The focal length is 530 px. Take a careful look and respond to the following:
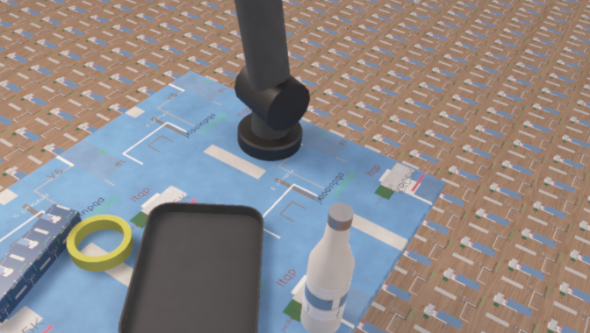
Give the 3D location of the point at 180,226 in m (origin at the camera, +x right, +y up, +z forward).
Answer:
(-0.193, -0.101, 0.885)

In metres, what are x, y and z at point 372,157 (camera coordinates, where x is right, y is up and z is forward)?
(0.155, 0.018, 1.059)

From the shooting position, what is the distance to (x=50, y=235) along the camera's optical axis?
2.644ft

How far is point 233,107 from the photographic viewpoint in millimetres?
1151

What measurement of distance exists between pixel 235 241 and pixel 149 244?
0.139 meters

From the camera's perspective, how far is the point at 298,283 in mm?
819

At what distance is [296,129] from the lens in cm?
105.2

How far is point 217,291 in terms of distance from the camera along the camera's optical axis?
0.794 m

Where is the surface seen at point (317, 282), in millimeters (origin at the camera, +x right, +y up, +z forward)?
(29, -150, 676)

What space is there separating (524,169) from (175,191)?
1569 millimetres

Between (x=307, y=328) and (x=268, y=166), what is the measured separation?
0.357 meters

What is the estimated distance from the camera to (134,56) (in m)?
2.471

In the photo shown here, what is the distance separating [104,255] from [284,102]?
40.0 centimetres

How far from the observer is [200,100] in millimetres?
1162

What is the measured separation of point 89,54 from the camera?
8.053ft

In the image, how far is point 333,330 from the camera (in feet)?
2.469

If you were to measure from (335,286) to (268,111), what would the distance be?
37.8 cm
